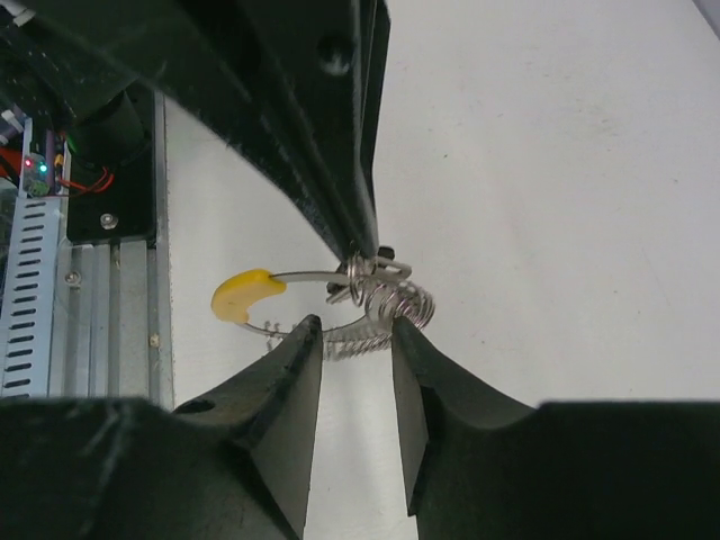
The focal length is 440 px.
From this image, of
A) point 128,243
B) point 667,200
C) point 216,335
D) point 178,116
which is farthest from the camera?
point 667,200

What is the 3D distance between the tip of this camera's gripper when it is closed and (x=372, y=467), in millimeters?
217

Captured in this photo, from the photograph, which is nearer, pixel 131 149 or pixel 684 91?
pixel 131 149

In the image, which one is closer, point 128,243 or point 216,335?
point 216,335

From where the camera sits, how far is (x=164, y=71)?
0.08 meters

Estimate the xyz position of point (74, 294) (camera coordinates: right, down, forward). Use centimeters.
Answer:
(-23.3, 1.7, 35.2)

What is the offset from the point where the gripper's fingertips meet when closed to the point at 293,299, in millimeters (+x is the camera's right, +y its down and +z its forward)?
(-56, 5, 219)

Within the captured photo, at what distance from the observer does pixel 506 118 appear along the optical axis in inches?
18.76

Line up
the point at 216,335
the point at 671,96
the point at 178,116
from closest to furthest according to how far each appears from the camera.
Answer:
the point at 216,335 → the point at 178,116 → the point at 671,96

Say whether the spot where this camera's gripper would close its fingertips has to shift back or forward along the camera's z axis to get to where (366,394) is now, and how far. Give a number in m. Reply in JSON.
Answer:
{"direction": "forward", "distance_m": 0.196}

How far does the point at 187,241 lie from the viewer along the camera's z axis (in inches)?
14.91

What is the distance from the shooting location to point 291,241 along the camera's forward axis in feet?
1.28

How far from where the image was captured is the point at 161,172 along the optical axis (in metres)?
0.40

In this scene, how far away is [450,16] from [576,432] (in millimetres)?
605

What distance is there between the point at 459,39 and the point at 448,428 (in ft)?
1.83

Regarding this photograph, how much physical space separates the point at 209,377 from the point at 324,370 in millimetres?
88

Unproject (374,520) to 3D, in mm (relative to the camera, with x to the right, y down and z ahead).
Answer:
(9, 177, 311)

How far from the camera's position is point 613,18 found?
567mm

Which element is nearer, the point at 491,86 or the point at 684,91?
the point at 491,86

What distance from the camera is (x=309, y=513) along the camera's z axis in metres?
0.31

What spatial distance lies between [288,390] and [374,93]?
98 millimetres

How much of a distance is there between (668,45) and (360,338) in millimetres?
638

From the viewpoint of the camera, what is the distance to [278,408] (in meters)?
0.07

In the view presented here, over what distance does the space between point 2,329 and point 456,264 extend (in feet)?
1.23

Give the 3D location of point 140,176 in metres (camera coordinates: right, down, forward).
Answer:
(-0.200, -0.087, 0.392)

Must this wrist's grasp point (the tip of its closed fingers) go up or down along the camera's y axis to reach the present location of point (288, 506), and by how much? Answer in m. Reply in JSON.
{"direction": "down", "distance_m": 0.026}

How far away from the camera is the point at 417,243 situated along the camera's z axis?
0.40m
